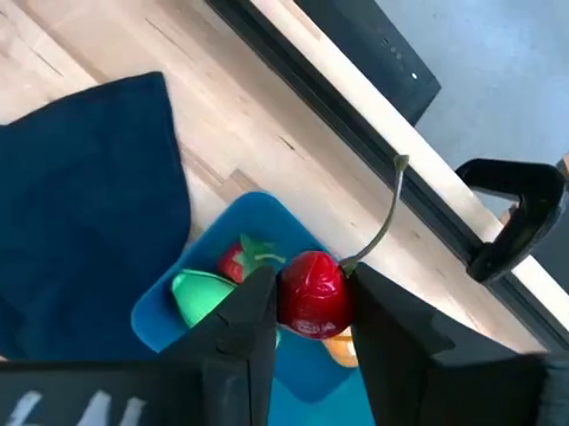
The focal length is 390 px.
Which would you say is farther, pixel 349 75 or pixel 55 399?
pixel 349 75

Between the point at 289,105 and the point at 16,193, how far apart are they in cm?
20.5

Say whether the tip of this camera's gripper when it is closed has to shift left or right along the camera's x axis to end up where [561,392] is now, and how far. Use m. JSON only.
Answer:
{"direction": "right", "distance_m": 0.017}

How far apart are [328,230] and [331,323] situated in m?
0.212

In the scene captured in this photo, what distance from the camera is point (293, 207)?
30.2cm

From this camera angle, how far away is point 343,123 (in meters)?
0.284

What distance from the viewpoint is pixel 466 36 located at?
1.100 m

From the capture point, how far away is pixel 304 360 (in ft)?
1.061

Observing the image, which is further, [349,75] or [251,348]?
[349,75]

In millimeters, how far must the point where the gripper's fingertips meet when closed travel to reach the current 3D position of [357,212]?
202

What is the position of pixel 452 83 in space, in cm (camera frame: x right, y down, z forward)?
(48.8, -37.8, 112.1)

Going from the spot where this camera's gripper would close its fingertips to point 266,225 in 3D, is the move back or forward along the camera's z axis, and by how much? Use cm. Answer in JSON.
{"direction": "forward", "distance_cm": 19.2}

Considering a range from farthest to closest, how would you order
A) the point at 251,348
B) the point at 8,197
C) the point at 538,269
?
the point at 538,269 → the point at 8,197 → the point at 251,348

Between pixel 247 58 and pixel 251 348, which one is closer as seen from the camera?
pixel 251 348

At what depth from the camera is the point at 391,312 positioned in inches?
2.88

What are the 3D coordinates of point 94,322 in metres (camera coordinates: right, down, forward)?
(-0.144, 0.083, 0.285)

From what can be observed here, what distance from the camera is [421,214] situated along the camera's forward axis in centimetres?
29.1

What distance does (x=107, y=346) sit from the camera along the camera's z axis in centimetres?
28.4

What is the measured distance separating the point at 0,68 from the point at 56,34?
4.9 centimetres

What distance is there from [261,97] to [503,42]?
1.122 metres

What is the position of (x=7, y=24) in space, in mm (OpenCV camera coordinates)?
(-200, -136, 271)

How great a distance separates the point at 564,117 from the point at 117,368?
143.7 cm

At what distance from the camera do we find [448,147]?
1.149m

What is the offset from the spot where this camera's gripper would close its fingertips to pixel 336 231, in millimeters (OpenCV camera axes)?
(32, -4, 197)

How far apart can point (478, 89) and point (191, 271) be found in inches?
44.57

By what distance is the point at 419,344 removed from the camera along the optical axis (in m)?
0.062

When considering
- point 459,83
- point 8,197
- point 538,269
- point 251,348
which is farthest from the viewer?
point 459,83
